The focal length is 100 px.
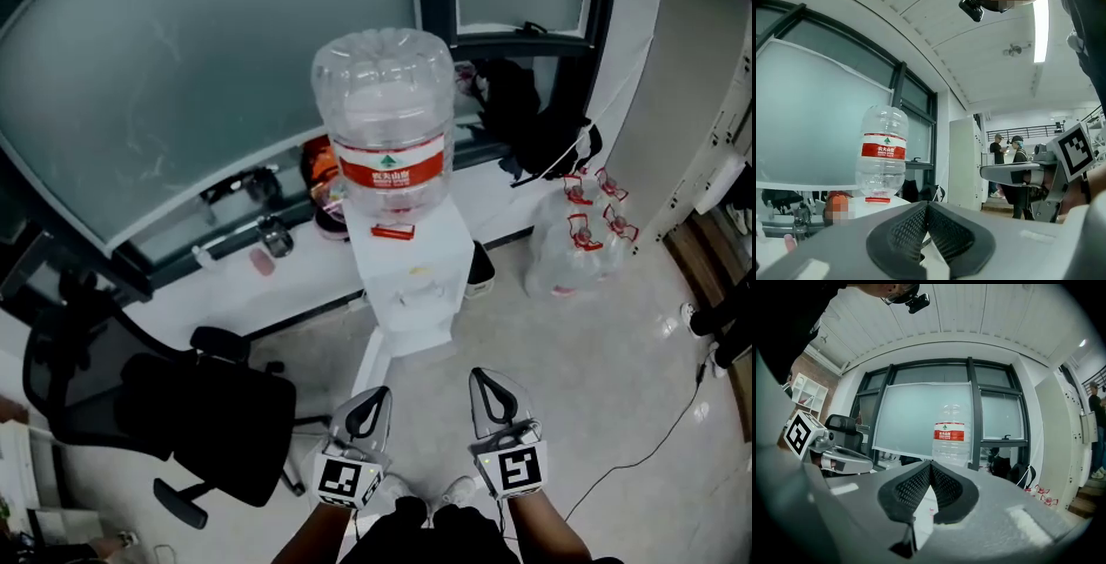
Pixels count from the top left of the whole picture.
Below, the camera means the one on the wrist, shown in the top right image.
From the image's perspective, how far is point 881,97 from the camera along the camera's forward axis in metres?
1.17

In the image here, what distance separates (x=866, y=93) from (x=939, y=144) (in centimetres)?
130.4

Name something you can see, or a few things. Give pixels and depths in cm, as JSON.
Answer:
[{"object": "bottle", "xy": [882, 150], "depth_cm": 39.2}]

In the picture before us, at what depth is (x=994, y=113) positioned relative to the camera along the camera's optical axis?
6021mm

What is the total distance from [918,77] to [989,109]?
2.01m

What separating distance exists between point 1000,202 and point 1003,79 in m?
2.69

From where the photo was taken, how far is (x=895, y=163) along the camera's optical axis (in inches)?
16.67

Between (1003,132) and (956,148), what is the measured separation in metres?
5.60

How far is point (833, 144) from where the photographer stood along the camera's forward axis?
702mm

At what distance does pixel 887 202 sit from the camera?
373 millimetres

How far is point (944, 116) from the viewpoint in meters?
1.90

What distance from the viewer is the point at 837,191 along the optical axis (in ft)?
2.14

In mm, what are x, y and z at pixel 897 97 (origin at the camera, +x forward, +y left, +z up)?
(1247, 410, 537)

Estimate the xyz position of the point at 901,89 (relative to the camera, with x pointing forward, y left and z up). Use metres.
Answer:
(1.312, 0.378, 0.670)

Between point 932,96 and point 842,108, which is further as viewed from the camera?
point 932,96

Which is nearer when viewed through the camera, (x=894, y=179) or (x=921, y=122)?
(x=894, y=179)

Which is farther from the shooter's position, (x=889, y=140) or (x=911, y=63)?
(x=911, y=63)

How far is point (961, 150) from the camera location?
158.7cm
